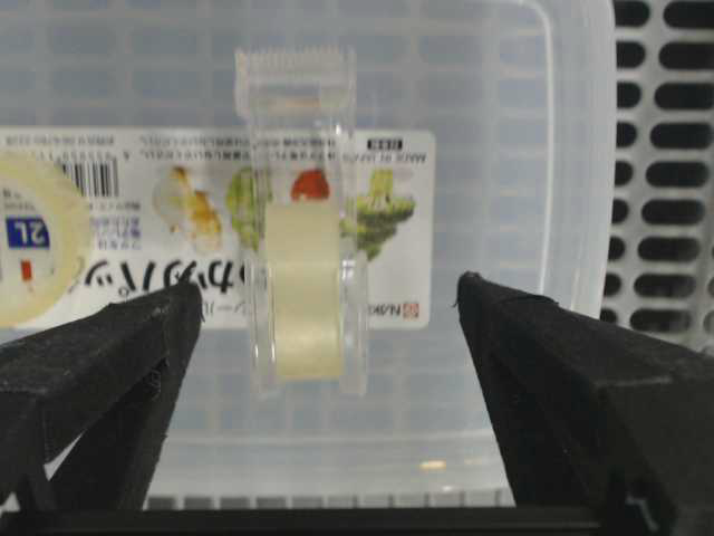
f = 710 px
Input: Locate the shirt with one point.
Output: Not visible
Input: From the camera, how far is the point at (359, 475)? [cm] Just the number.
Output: 22.2
